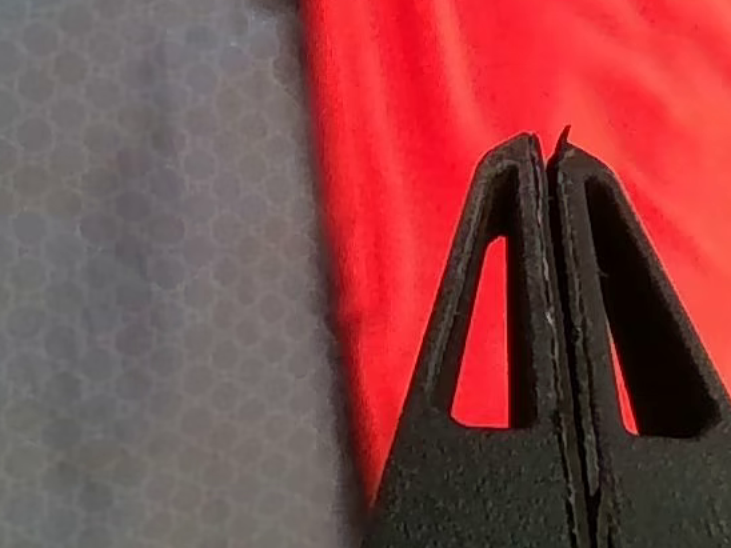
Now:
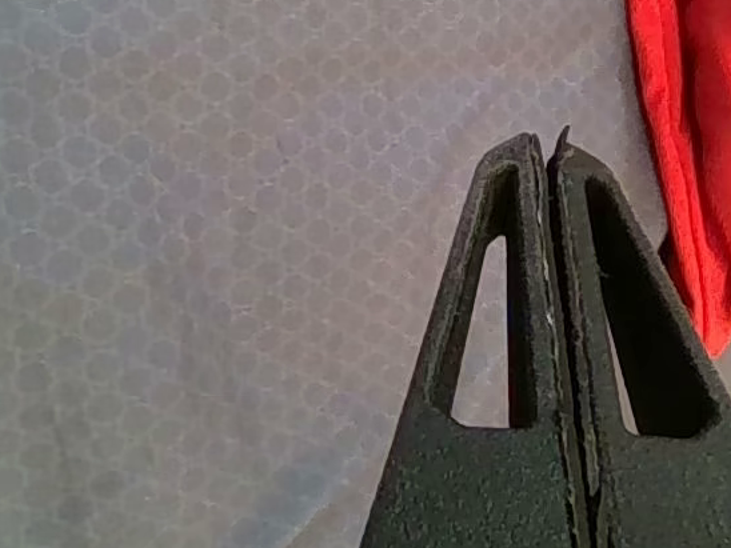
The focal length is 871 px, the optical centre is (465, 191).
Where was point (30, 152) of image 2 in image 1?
[238, 308]
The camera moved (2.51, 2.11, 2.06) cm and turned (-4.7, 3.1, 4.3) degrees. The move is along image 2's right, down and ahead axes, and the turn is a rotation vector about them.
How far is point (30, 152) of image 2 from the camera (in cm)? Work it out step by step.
Same point in image 1: (238, 308)
Lens distortion: small
Corrected for the turn = (238, 308) rotated by (4.7, -3.1, -4.3) degrees = (196, 256)
Disparity in x = 196 - 30 = 166 px
Pixels from centre = 196 - 465 = -269 px
Depth = (focal length * move right - pixels from centre * move ahead) / disparity = (871 * 2.51 - (-269) * 2.06) / 166 = (2186.21 - (-554.14)) / 166 = 2740.35 / 166 = 16.5 cm
